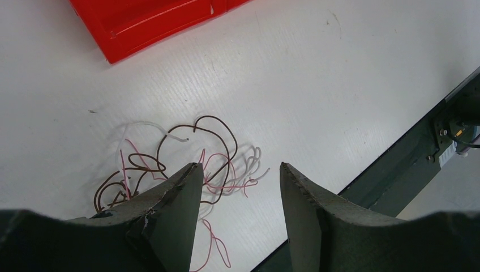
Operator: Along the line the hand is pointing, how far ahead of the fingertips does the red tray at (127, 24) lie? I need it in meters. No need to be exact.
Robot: 0.11m.
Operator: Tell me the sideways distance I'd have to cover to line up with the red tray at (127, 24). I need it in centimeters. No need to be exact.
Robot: Left by 9cm.
